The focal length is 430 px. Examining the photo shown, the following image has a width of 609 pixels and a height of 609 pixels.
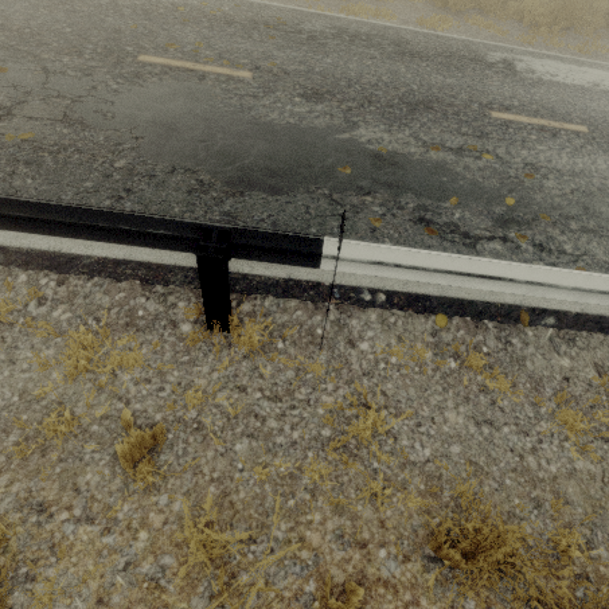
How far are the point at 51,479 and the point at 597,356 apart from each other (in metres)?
4.54

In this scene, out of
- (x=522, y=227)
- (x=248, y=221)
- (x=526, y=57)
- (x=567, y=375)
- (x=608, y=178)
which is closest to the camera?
(x=567, y=375)

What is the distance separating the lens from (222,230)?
3.17 meters

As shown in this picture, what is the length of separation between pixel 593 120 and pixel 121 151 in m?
6.89

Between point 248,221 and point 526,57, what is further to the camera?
point 526,57

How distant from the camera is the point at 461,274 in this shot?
3301 millimetres

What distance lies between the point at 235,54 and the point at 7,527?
6.54m

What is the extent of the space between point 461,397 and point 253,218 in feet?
8.61

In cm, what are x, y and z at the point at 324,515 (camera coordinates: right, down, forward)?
(14, 141, 281)

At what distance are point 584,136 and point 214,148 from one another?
5.35 metres

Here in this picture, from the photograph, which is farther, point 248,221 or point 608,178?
point 608,178

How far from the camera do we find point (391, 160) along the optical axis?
5.27m

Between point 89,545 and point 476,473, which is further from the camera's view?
point 476,473

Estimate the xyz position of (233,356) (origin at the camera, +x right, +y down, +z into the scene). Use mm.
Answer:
(-567, 438, 3575)

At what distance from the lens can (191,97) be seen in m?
5.74

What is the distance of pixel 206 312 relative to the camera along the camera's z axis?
3523 millimetres

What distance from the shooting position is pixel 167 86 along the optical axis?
5.85m

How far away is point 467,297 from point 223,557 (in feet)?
9.72

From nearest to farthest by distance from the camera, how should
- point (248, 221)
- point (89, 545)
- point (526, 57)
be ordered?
point (89, 545) → point (248, 221) → point (526, 57)

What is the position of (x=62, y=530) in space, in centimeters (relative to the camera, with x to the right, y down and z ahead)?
(-145, 138, 269)

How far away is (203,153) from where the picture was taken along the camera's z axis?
16.4ft

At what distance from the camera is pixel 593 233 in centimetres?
475

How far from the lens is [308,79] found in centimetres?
641
